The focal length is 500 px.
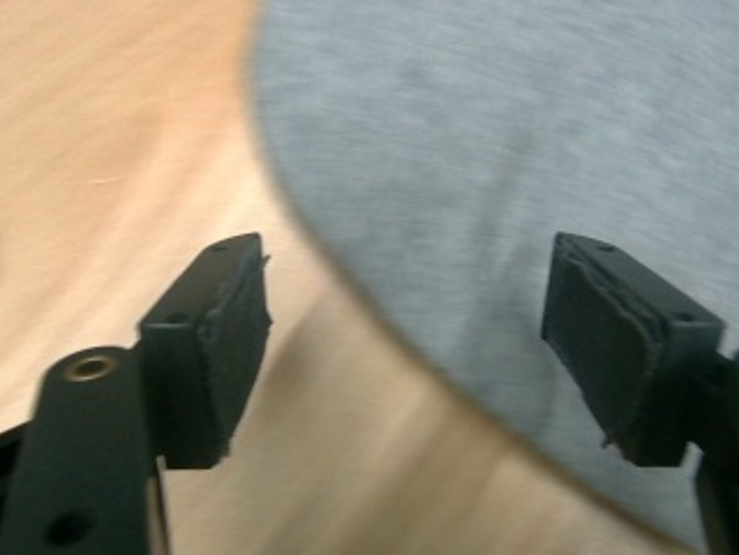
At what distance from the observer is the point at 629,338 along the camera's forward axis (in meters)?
0.08

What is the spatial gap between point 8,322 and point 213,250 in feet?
0.20

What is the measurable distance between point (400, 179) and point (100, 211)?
0.08 meters

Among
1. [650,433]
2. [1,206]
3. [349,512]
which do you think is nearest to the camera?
[650,433]

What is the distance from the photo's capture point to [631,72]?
15.1cm

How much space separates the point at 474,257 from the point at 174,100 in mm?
94

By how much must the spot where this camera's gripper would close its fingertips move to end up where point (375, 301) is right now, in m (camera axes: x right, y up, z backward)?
(-0.009, -0.004, -0.007)

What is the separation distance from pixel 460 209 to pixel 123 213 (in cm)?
8.6

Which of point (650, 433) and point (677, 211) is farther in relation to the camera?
point (677, 211)

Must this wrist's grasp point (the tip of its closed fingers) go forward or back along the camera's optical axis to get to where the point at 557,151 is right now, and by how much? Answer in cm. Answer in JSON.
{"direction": "forward", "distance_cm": 2.7}

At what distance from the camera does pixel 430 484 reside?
0.340 feet

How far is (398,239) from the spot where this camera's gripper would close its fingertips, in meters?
0.02

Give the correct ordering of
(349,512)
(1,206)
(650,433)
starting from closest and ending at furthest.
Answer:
(650,433), (349,512), (1,206)

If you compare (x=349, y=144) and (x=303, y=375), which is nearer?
(x=303, y=375)

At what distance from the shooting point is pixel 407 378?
11.2cm

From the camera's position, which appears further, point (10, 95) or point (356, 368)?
point (10, 95)

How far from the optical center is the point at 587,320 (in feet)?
0.29

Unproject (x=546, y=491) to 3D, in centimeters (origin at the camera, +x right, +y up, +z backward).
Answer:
(3.7, -4.5, -10.4)

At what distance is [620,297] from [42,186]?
13.6 cm

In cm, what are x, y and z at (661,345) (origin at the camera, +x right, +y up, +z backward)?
(4.1, -1.0, -7.0)

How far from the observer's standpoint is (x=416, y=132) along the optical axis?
0.14 metres

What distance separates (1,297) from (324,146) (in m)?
0.09

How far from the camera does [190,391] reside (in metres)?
0.07

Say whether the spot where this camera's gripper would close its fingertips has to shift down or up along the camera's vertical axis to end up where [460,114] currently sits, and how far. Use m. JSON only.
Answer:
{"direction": "up", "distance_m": 0.048}

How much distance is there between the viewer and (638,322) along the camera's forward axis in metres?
0.07

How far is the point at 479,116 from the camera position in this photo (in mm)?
142

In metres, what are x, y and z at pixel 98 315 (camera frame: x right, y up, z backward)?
(-0.062, -0.009, -0.115)
